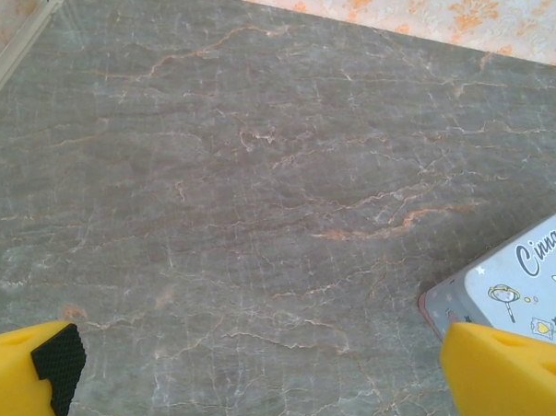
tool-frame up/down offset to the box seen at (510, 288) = down: 9.0 cm
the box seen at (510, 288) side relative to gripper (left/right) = right
